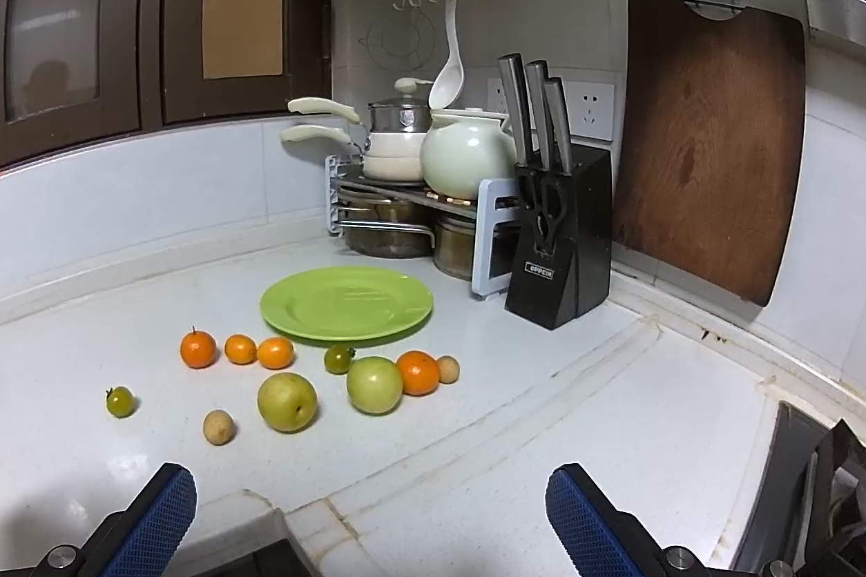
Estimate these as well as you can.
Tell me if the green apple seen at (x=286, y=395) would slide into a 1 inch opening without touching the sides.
no
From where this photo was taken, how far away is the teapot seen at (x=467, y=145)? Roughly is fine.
51 centimetres
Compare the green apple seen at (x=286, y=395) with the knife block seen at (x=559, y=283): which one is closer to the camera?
the green apple
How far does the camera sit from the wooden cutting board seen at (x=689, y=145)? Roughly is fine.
39 centimetres
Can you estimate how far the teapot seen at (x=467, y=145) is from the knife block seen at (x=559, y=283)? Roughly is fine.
21 centimetres
